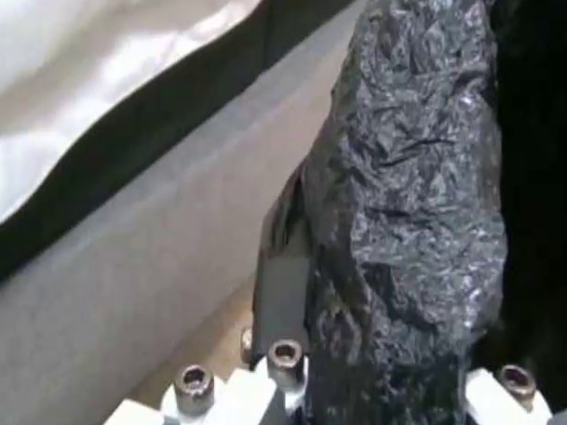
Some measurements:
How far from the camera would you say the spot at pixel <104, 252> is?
326 mm.
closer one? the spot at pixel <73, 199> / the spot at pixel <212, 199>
The spot at pixel <73, 199>.
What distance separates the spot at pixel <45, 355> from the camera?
315 mm.
